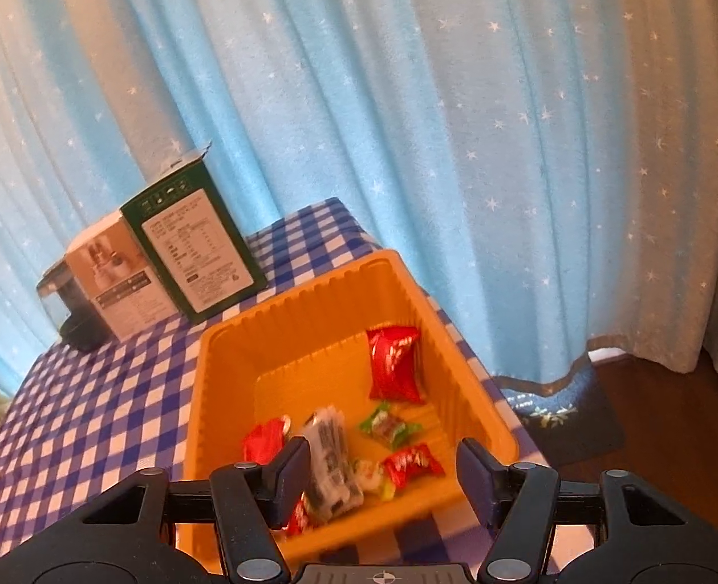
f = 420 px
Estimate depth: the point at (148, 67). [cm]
Approximately 62.9 cm

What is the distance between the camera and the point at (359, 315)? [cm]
Approximately 42.3 cm

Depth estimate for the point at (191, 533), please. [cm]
Approximately 20.3 cm

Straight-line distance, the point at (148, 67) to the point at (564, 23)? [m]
Approximately 0.758 m

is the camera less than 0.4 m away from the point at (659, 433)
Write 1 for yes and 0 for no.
0

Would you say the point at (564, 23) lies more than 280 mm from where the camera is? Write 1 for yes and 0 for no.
1

